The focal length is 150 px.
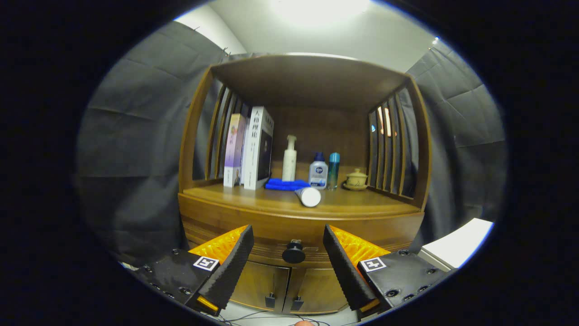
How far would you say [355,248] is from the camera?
95 millimetres

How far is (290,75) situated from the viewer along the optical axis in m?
0.344

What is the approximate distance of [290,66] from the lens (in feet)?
0.972

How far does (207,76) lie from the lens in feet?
0.860

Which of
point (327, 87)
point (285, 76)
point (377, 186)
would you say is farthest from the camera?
point (377, 186)

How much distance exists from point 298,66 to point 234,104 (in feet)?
0.896

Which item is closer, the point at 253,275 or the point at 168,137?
the point at 253,275

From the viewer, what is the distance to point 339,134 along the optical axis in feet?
1.884

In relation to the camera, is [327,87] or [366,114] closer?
[327,87]

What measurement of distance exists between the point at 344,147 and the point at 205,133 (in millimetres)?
764

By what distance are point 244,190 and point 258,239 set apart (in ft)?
0.552

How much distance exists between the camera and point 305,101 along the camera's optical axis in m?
0.521

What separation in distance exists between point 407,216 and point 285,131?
536mm

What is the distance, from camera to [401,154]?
32.6 centimetres

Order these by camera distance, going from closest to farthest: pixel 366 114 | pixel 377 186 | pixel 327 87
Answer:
pixel 327 87
pixel 377 186
pixel 366 114

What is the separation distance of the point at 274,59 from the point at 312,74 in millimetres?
121

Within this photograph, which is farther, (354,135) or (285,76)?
(354,135)

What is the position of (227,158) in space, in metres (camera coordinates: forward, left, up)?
(0.382, 0.184, 0.033)

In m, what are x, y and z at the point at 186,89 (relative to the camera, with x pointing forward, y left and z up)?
(0.646, 0.717, 0.611)

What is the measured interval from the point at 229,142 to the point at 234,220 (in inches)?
9.86

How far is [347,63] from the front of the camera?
254 millimetres

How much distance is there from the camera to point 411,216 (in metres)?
0.217

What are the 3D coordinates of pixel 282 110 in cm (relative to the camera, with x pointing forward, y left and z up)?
(58.8, 4.8, 28.8)
